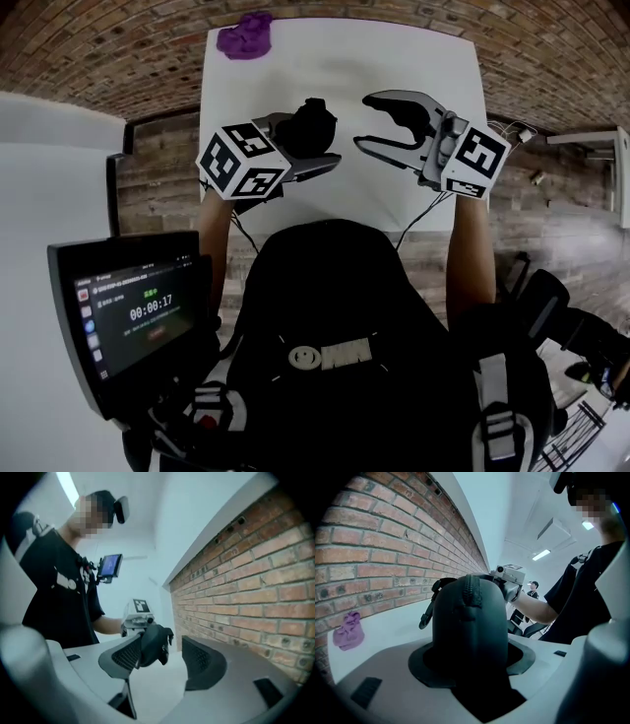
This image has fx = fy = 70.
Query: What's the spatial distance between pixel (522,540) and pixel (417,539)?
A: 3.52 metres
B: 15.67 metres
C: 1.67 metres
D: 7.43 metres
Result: A: 3.52 metres
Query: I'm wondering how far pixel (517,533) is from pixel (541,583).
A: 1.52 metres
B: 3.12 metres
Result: B: 3.12 metres
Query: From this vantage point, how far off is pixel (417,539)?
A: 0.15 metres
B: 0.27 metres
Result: B: 0.27 metres
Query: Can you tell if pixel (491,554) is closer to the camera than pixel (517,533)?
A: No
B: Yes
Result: B: Yes
